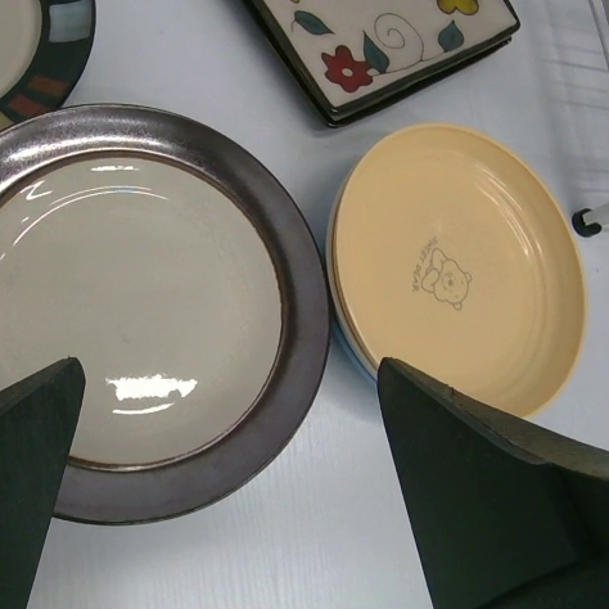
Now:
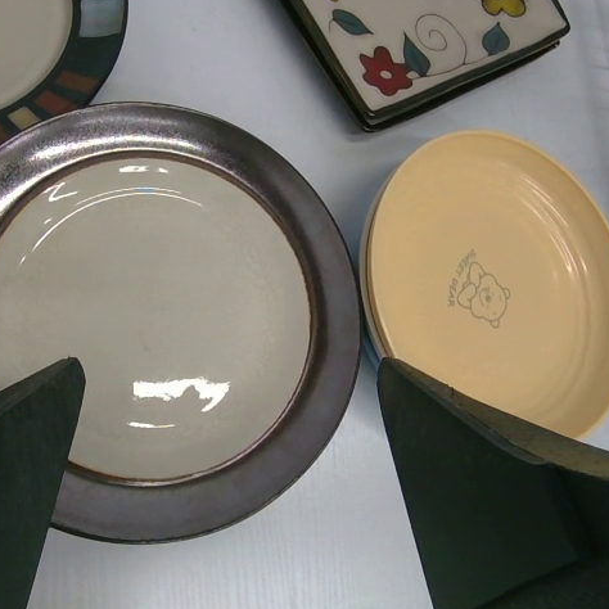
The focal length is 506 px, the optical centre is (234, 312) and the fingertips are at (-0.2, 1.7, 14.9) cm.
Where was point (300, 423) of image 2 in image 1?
[274, 405]
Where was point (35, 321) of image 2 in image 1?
[16, 317]
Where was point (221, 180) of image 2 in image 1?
[191, 177]
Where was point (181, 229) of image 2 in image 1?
[155, 225]
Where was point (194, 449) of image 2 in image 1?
[174, 433]
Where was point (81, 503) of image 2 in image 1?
[67, 489]
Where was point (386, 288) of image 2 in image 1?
[352, 275]
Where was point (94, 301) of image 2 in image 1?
[73, 296]
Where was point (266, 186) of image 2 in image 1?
[235, 182]
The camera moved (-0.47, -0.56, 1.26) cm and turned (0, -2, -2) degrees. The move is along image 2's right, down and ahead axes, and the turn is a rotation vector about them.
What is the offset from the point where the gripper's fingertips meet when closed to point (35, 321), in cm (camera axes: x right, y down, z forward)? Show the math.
Same point in image 1: (16, 317)
Lens distortion: small
Corrected for the turn = (16, 317) rotated by (0, 2, 2) degrees = (37, 310)
Disparity in y = 310 − 321 = -11 px
Pixels from centre = 310 − 312 = -2 px
Depth = (focal length × move down − pixels from centre × move ahead) / disparity = (506 × (-0.56) − (-2) × 1.26) / (-11) = (-283.36 − (-2.52)) / (-11) = -280.84 / (-11) = 25.5 cm
Right of the camera = (x − centre x) × depth / focal length = (35 − 234) × 25.5 / 506 = -10.0 cm
Down from the camera = (y − centre y) × depth / focal length = (321 − 312) × 25.5 / 506 = 0.5 cm
Offset = (right, down, depth) − fingertips = (-10.0, 0.5, 25.5) − (-0.2, 1.7, 14.9) = (-9.8, -1.2, 10.6) cm
If I closed now, would that point be between the fingertips? no
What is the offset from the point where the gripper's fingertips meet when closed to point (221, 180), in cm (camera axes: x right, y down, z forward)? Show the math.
Same point in image 1: (191, 177)
Lens distortion: small
Corrected for the turn = (191, 177) rotated by (0, 2, 2) degrees = (213, 176)
Disparity in x = 213 − 221 = -8 px, too small to triangulate
Depth ≈ 28.5 cm
Right of the camera = (x − centre x) × depth / focal length = (221 − 234) × 28.5 / 506 = -0.7 cm
Down from the camera = (y − centre y) × depth / focal length = (180 − 312) × 28.5 / 506 = -7.4 cm
Offset = (right, down, depth) − fingertips = (-0.7, -7.4, 28.5) − (-0.2, 1.7, 14.9) = (-0.5, -9.1, 13.6) cm
If I closed now, would that point be between the fingertips? no
